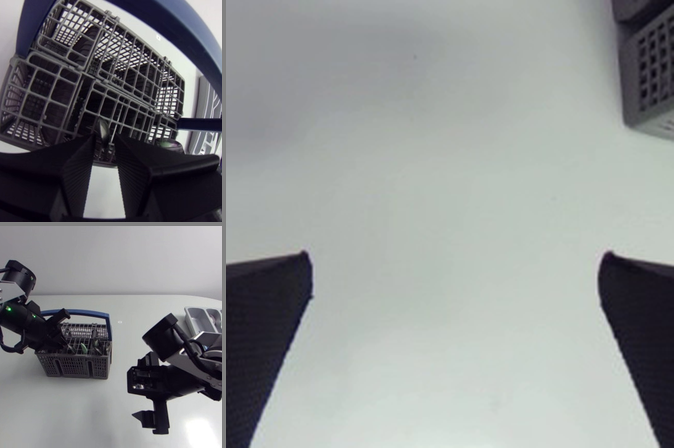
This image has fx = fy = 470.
camera range to point 453,419 (centimeters) ... 20
point 482,376 camera distance (centimeters) ... 20
point 555,376 depth (centimeters) ... 21
